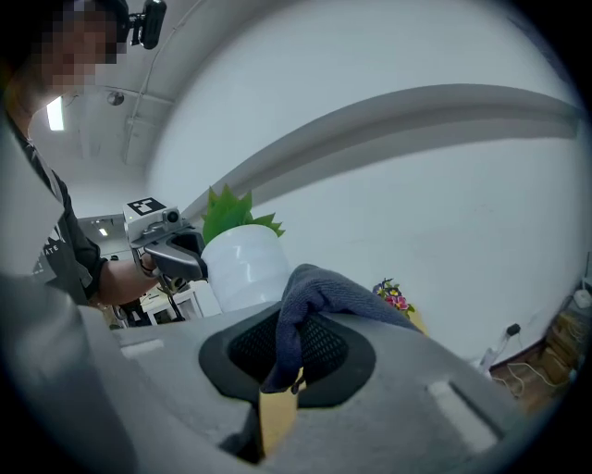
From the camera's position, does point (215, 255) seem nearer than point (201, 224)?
Yes

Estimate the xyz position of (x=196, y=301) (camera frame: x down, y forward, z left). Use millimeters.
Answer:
(817, 1413, 1211)

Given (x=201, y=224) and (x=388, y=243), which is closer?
(x=388, y=243)

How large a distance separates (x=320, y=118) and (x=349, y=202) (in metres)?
0.310

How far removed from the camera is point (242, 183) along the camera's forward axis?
0.739m

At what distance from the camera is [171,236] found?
16.2 cm

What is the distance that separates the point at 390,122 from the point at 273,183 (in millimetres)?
568

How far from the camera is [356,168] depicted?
18.83 inches

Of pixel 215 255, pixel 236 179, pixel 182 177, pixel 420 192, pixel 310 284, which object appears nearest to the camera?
pixel 310 284

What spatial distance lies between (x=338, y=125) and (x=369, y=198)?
288 mm

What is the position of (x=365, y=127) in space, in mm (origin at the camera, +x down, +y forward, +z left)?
(-409, 421, -268)

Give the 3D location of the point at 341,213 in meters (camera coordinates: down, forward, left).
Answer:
(-0.085, 0.533, -0.184)

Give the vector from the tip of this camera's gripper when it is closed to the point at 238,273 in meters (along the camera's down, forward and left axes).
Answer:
(-0.018, 0.011, 0.044)

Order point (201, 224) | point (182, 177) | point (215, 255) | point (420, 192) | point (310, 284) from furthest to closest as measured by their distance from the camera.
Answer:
point (201, 224) → point (182, 177) → point (420, 192) → point (215, 255) → point (310, 284)

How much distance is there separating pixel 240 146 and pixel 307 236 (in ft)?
1.614

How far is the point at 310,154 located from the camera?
0.549m

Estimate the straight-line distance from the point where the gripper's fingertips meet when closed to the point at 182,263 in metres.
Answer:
0.115

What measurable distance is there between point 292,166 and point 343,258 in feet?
1.519

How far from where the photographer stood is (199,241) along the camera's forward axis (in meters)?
0.173

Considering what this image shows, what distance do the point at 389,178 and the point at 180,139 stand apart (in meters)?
1.449

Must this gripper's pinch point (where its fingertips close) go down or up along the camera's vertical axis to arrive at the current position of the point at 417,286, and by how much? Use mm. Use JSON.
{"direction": "down", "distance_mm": 151}

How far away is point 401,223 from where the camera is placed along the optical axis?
1.426 feet

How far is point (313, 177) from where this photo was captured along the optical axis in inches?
22.12

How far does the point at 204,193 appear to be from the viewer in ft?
2.300

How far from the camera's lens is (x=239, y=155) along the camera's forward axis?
52.6 centimetres

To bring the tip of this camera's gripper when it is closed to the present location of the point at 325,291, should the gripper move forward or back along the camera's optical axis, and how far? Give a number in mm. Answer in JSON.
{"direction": "back", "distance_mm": 22}

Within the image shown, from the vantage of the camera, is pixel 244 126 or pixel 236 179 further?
pixel 236 179
